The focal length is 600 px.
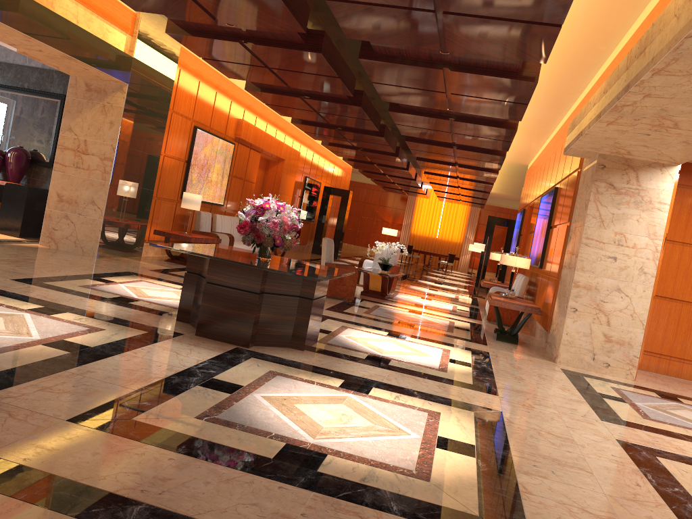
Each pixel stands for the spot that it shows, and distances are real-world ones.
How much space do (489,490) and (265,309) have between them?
281 cm

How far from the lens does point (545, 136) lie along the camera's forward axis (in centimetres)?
1415

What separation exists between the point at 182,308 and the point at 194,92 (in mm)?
6701

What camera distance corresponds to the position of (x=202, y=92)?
11.8 metres

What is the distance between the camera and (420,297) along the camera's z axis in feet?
42.5

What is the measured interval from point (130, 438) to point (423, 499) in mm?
1459

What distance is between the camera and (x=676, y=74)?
14.1ft

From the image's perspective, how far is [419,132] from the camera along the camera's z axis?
11.7 m

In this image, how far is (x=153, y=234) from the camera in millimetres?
10961

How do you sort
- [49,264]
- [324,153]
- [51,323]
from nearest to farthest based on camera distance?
1. [51,323]
2. [49,264]
3. [324,153]

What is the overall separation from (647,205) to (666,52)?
3976 millimetres

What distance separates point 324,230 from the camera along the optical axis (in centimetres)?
2194

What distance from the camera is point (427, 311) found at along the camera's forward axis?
10.6 m

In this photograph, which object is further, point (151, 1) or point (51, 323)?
point (151, 1)

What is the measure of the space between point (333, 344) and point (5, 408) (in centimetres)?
352

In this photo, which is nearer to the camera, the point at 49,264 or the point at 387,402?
the point at 387,402

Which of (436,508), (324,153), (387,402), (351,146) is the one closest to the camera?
(436,508)

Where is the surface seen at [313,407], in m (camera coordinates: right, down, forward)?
(-0.21, 1.14, 3.97)

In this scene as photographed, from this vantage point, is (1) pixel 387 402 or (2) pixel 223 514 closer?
(2) pixel 223 514

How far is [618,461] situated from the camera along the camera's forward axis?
4.07 m

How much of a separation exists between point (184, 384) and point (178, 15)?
4833mm

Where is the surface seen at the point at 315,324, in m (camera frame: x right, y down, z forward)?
(-0.30, 0.88, 5.88)

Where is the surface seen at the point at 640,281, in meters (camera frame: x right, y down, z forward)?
(3.68, 0.57, 7.47)
